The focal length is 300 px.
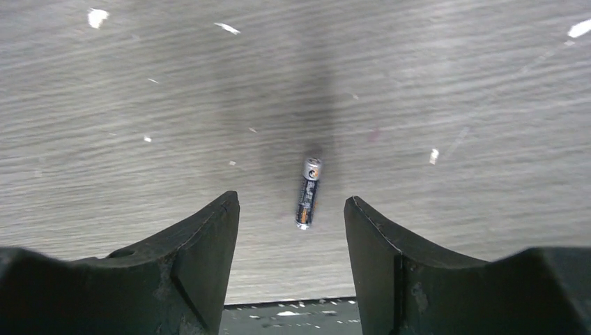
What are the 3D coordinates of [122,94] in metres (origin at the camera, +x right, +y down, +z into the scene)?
(-0.094, -0.040, 0.160)

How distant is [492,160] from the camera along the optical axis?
0.161m

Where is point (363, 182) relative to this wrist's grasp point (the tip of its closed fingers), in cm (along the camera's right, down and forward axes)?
(4.1, -0.9, 2.2)

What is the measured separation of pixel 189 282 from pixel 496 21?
16.4 centimetres

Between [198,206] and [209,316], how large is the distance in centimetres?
9.4

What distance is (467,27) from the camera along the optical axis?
13.7 centimetres

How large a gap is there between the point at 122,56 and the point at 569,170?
24.3 centimetres

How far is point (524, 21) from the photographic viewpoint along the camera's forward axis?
0.442 ft

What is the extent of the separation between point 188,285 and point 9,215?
200 millimetres

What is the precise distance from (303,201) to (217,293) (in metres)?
0.080

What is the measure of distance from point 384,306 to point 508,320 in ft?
0.155

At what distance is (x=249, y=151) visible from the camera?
0.553ft

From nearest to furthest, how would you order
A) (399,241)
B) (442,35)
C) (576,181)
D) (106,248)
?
(399,241), (442,35), (576,181), (106,248)

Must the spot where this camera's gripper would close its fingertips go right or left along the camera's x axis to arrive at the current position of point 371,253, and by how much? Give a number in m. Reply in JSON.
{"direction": "right", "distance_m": 0.027}

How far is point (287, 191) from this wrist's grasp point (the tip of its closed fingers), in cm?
2.8

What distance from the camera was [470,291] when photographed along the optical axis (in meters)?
0.048

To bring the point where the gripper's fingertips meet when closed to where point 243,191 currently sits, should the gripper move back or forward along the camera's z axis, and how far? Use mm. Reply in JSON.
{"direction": "forward", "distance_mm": 29}

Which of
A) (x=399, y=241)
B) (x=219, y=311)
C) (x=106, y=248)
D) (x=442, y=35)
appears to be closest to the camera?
(x=399, y=241)

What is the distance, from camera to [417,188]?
170 millimetres

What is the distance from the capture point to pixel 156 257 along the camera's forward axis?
2.80 inches

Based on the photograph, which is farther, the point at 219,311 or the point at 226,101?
the point at 226,101

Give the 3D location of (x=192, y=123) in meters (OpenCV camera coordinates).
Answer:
(-0.057, -0.024, 0.164)

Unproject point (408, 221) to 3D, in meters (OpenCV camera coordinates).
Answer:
(0.066, 0.032, 0.179)

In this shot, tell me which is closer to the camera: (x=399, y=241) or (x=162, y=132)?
(x=399, y=241)

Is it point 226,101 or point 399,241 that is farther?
point 226,101

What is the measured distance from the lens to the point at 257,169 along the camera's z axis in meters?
0.172

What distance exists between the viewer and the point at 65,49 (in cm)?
15.3
